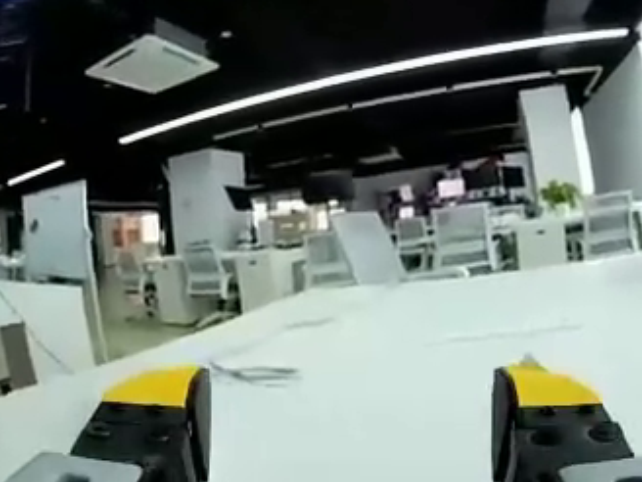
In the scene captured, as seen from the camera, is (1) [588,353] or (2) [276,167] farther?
(2) [276,167]

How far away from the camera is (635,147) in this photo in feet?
12.98

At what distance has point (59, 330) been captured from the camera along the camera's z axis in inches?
68.17

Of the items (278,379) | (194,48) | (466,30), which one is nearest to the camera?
(278,379)

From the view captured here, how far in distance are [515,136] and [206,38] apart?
14.951 ft

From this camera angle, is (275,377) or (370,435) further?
(275,377)

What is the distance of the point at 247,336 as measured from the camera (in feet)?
2.63

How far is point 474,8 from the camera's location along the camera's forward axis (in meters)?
3.23

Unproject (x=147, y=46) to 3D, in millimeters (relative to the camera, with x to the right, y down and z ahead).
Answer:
(-1381, -1459, 2741)

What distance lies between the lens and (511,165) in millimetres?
5584

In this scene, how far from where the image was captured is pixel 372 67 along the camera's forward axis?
401.4 centimetres

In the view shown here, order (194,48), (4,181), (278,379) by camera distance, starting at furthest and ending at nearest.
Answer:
1. (4,181)
2. (194,48)
3. (278,379)

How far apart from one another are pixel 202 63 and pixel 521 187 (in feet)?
15.31

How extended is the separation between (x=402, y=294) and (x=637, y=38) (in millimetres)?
4591

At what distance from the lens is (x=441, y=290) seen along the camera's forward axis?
1.04 m

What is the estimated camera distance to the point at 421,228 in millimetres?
5537

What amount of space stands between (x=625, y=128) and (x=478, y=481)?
5.69 meters

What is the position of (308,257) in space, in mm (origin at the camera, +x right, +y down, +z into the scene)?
(-122, 160, 3923)

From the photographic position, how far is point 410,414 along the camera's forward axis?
38.6cm

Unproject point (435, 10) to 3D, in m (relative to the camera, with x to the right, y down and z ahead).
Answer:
(1.039, -2.095, 3.247)

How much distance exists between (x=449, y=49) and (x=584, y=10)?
5.220ft

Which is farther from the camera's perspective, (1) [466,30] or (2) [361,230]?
(1) [466,30]

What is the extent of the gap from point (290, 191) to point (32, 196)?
3.93m
